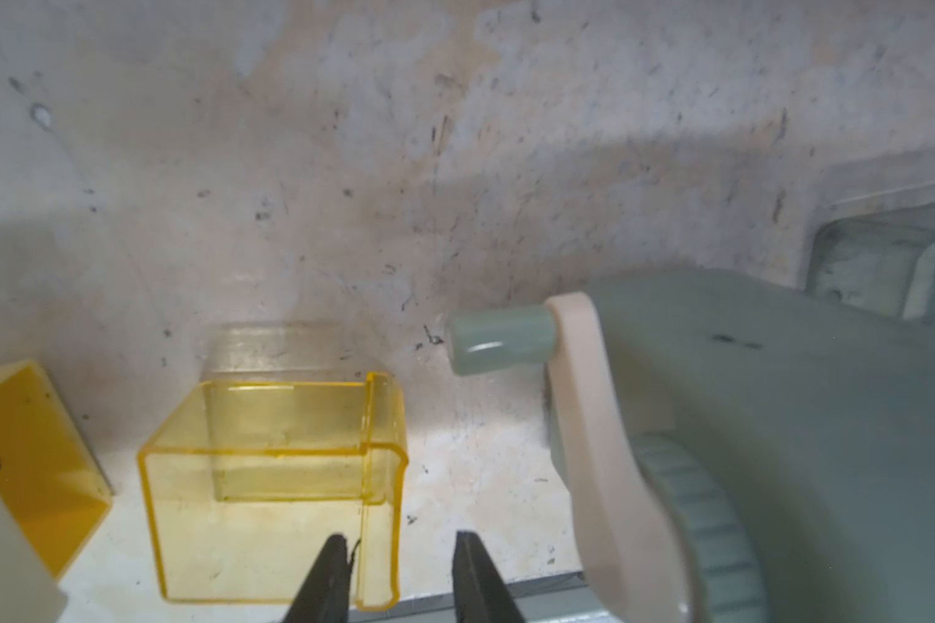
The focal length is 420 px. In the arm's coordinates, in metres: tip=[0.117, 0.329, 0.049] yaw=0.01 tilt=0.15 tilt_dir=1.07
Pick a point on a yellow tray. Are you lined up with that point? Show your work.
Yellow tray: pixel (270, 489)
Spot straight below the gripper: (402, 453)
Gap right in the picture: about -0.039 m
Gap up in the picture: about -0.014 m
Picture right, in the arm's axes = (cos(yaw), sin(yaw)) = (cos(0.01), sin(0.01)) = (1.000, 0.010)
Picture up, in the arm's axes = (-sin(yaw), cos(yaw)) = (-0.010, 1.000)
Move = gap right * picture right + gap up * picture up = -0.039 * (1.000, 0.010) + (-0.014) * (-0.010, 1.000) = (-0.039, -0.014) m
Goal = tip + move = (0.117, 0.329) + (-0.039, -0.014) = (0.078, 0.315) m
Distance to move = sqrt((-0.039)^2 + (-0.014)^2) = 0.041 m
Lined up (within 0.02 m)? 0.041 >= 0.02, so no
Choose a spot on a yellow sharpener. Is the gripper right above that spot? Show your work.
Yellow sharpener: pixel (11, 424)
Spot straight below the gripper: (402, 453)
Gap right in the picture: about -0.093 m
Gap up in the picture: about 0.020 m
Picture right, in the arm's axes = (cos(yaw), sin(yaw)) = (cos(0.01), sin(0.01)) = (1.000, 0.010)
Picture up, in the arm's axes = (-sin(yaw), cos(yaw)) = (-0.010, 1.000)
Move = gap right * picture right + gap up * picture up = -0.093 * (1.000, 0.010) + 0.020 * (-0.010, 1.000) = (-0.093, 0.019) m
Goal = tip + move = (0.117, 0.329) + (-0.093, 0.019) = (0.024, 0.348) m
Distance to move = sqrt((-0.093)^2 + 0.019^2) = 0.095 m
Lined up (within 0.02 m)? 0.095 >= 0.02, so no
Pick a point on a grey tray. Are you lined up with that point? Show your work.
Grey tray: pixel (898, 270)
Spot straight below the gripper: (402, 453)
Gap right in the picture: about 0.143 m
Gap up in the picture: about 0.048 m
Picture right, in the arm's axes = (cos(yaw), sin(yaw)) = (cos(0.01), sin(0.01)) = (1.000, 0.010)
Picture up, in the arm's axes = (-sin(yaw), cos(yaw)) = (-0.010, 1.000)
Move = gap right * picture right + gap up * picture up = 0.143 * (1.000, 0.010) + 0.048 * (-0.010, 1.000) = (0.143, 0.049) m
Goal = tip + move = (0.117, 0.329) + (0.143, 0.049) = (0.260, 0.378) m
Distance to move = sqrt(0.143^2 + 0.049^2) = 0.151 m
Lined up (within 0.02 m)? 0.151 >= 0.02, so no
